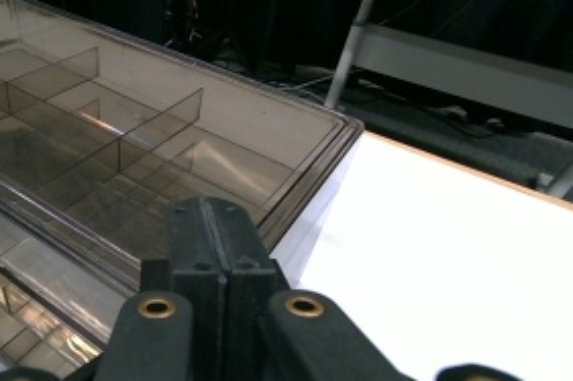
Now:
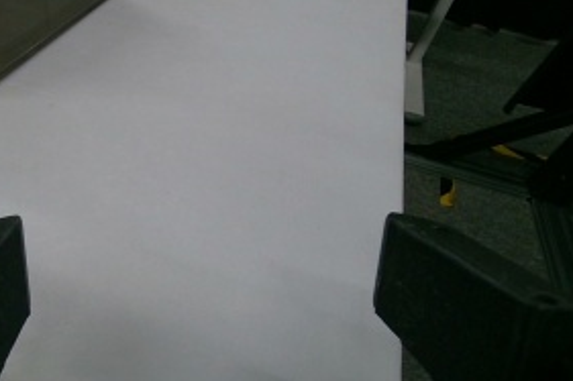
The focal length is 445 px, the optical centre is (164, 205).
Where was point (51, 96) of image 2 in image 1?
out of view
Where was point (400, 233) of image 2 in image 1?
on the gripper
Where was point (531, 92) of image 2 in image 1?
out of view
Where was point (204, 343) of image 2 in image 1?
out of view
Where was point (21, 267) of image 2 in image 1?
on the gripper
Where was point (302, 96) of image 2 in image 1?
out of view
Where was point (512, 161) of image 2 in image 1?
out of view
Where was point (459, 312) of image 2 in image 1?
on the gripper
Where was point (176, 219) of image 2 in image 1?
out of view
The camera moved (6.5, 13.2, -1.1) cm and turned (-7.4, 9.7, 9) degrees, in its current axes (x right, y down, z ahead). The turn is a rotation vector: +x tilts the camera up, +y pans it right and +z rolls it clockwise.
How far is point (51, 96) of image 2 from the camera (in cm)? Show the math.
Match in image 1: out of view, so can't triangulate
Depth ≈ 19.6 cm
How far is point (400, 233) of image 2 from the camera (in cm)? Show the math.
Match in image 1: it moves with the camera, so can't triangulate
Depth ≈ 8.7 cm
